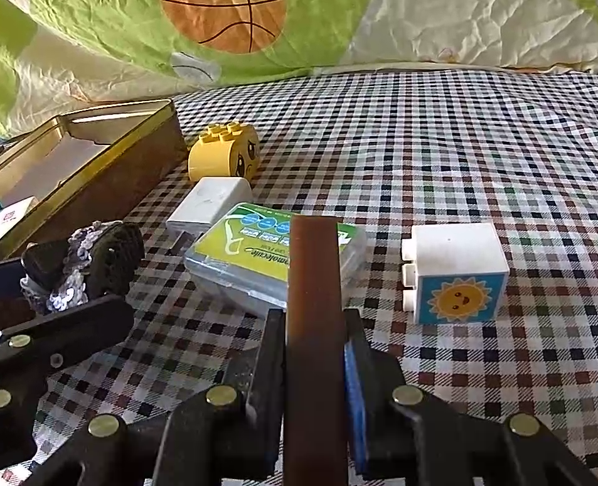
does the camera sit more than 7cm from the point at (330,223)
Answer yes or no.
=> Yes.
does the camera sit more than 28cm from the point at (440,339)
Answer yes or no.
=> No.
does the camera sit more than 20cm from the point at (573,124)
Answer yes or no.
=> Yes.
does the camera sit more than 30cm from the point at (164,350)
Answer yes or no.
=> No.
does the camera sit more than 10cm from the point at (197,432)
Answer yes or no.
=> No.
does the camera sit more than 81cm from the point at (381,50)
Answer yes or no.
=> No.
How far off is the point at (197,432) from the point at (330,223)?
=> About 8.0cm apart.
